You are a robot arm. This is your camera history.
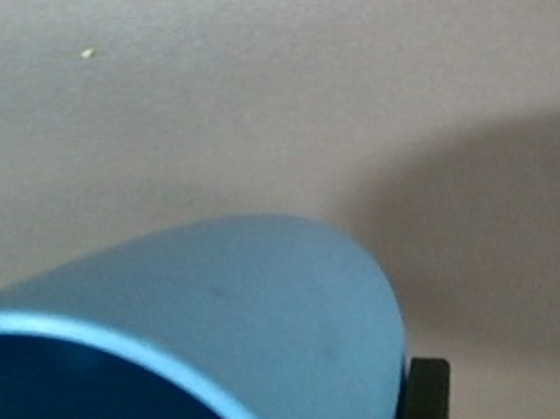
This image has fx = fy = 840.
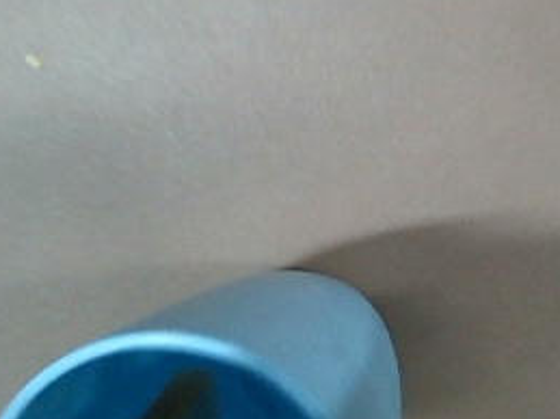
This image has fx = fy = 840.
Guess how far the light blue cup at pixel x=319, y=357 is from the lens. Approx. 180mm.
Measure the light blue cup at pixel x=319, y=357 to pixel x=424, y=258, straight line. Approx. 79mm.
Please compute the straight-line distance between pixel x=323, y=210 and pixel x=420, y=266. Approx. 34mm.
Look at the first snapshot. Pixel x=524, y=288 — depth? Approx. 240mm.
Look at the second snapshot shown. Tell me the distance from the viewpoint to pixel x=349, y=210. Approx. 253mm.
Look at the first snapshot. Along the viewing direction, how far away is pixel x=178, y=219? Approx. 270mm.
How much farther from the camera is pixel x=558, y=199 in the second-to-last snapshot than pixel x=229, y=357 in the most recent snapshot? 63mm.
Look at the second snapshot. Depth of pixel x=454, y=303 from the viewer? Approx. 249mm.
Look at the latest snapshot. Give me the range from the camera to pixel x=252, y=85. Approx. 253mm.
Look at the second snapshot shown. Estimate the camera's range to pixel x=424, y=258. Approx. 249mm.
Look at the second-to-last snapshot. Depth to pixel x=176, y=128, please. Approx. 261mm.
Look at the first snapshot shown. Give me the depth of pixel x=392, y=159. Approx. 241mm.
